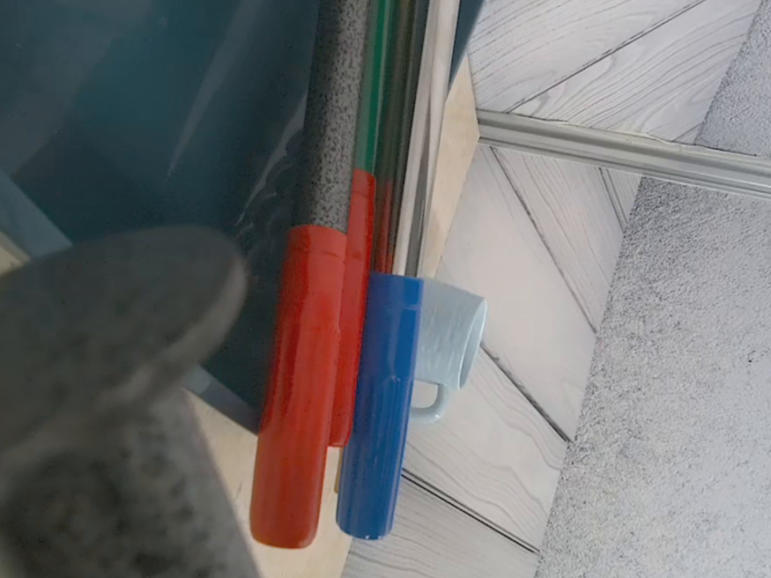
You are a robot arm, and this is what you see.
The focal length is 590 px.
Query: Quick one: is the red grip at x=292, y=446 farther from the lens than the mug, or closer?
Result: Closer
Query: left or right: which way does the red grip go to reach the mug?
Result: Right
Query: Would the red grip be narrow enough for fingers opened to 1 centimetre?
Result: No
